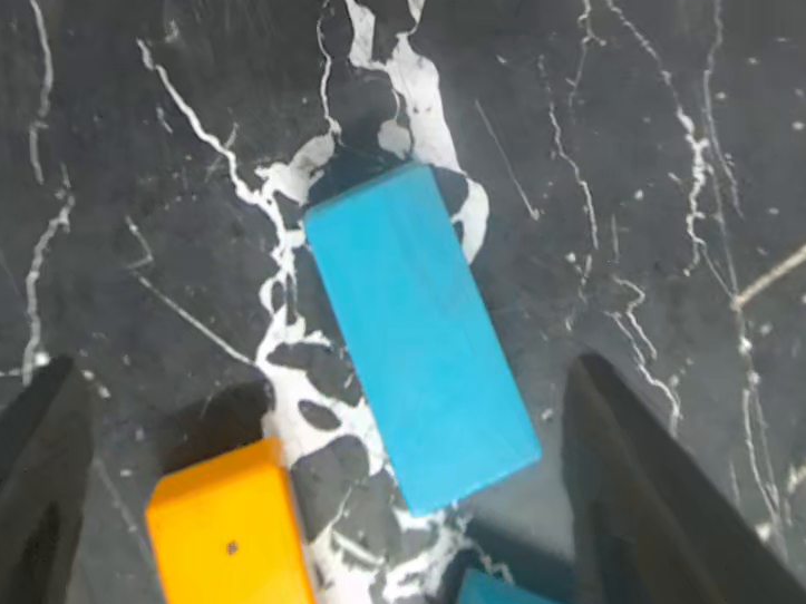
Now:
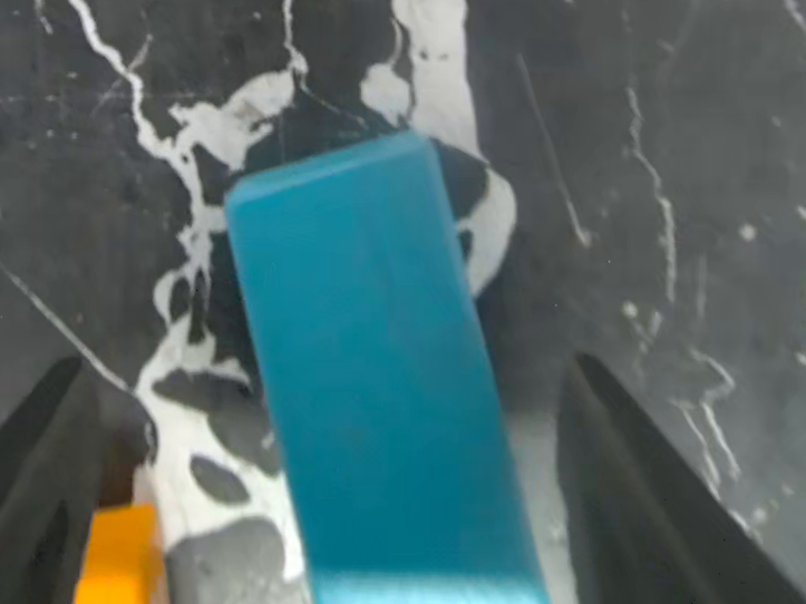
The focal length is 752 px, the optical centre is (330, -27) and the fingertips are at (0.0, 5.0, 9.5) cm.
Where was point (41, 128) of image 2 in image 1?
[172, 196]
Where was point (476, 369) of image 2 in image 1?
[476, 310]
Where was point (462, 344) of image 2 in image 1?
[464, 295]
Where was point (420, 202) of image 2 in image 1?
[427, 205]
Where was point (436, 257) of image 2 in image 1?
[441, 240]
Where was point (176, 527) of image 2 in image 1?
[294, 451]
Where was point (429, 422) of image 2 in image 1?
[451, 348]
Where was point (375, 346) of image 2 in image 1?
[409, 303]
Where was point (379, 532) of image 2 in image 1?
[427, 414]
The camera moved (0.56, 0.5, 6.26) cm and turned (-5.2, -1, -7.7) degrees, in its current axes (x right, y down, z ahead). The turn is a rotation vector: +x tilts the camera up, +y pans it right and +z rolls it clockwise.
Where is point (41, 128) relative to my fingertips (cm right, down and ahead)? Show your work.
Same point in image 1: (172, 196)
Lens distortion: small
With the camera's turn undone = (172, 196) rotated by (5.2, 1, 7.7) degrees = (166, 101)
Shift in x = 166 - 41 = 125 px
Pixels from centre = 166 - 330 = -164 px
Depth = (focal length × move right - pixels from centre × move ahead) / shift = (752 × 0.56 - (-164) × 6.26) / 125 = (421.12 - (-1026.64)) / 125 = 1447.76 / 125 = 11.6 cm
Right of the camera = (x - centre x) × depth / focal length = (41 - 330) × 11.6 / 752 = -4.5 cm
Down from the camera = (y - centre y) × depth / focal length = (128 - (-27)) × 11.6 / 752 = 2.4 cm
From the fingertips = (right, down, depth) - fingertips = (-4.5, 2.4, 11.6) - (0.0, 5.0, 9.5) = (-4.5, -2.6, 2.1) cm
If I closed now, would that point be between the fingertips? no
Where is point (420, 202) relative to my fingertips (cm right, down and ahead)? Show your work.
Same point in image 1: (427, 205)
Lens distortion: small, but non-square pixels can throw off triangulation
Estimated depth ≈ 9.8 cm
Right of the camera ≈ 1.2 cm
Down from the camera ≈ 2.8 cm
From the fingertips = (right, down, depth) - fingertips = (1.2, 2.8, 9.8) - (0.0, 5.0, 9.5) = (1.2, -2.2, 0.3) cm
If I closed now, would that point be between the fingertips? no
